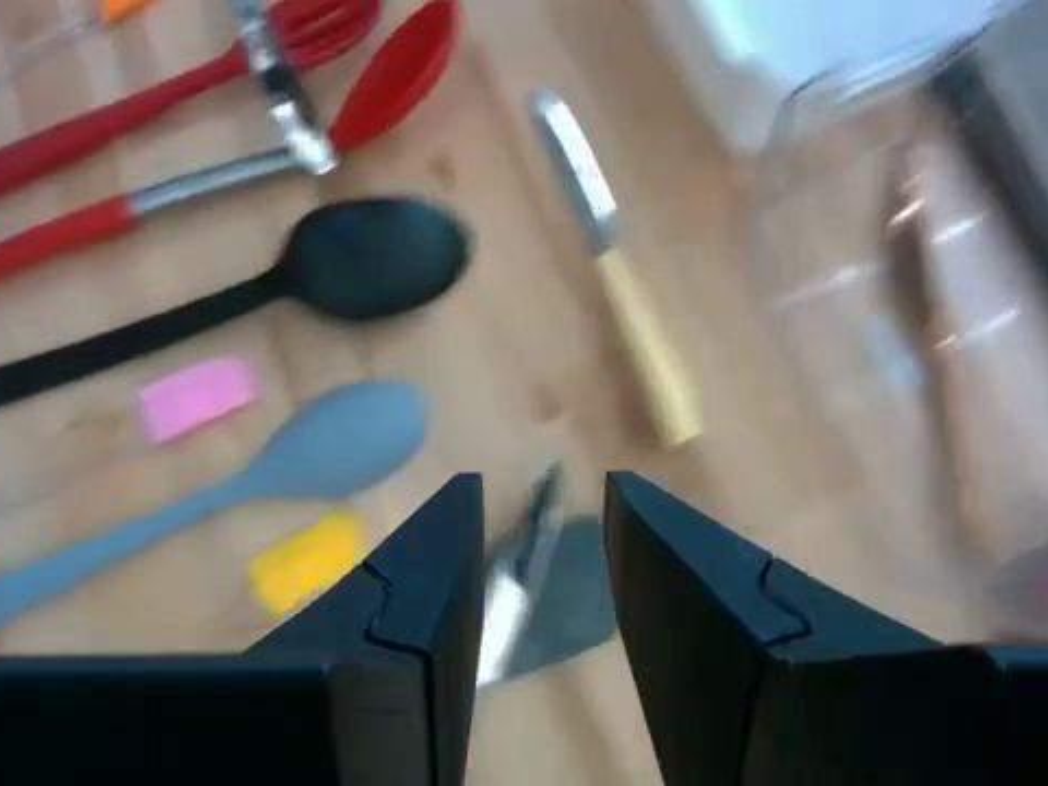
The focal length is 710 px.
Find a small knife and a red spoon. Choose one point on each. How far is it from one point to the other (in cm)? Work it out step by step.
Small knife: pixel (660, 370), depth ≈ 36.8 cm
Red spoon: pixel (409, 64), depth ≈ 36.7 cm
Difference across the image ≈ 20.5 cm
Depth difference = 36.8 - 36.7 = 0.1 cm
Straight-line distance = √(difference across the image² + depth difference²) = √(20.5² + 0.1²) = 20.5 cm
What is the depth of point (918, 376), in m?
0.376
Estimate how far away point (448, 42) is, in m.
0.362
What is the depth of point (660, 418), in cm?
37.5
